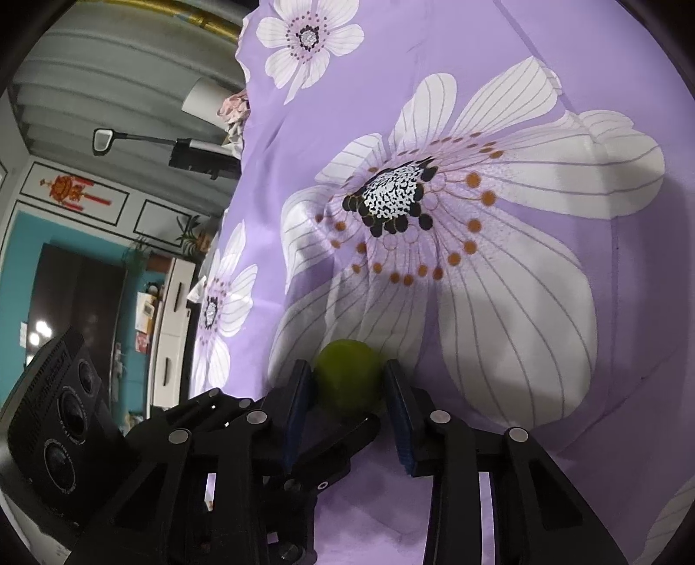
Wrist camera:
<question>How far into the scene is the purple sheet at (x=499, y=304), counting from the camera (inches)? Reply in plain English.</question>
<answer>Looks like 3.7 inches.</answer>
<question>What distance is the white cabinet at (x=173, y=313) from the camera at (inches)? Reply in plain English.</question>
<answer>67.6 inches from the camera.</answer>
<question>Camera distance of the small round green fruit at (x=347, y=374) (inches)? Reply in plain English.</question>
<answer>Close to 4.3 inches.</answer>
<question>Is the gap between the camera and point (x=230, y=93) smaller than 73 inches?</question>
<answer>Yes.</answer>
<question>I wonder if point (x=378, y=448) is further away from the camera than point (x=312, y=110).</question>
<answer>No.</answer>
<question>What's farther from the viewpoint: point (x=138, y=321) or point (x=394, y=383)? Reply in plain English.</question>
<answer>Point (x=138, y=321), I'd say.</answer>
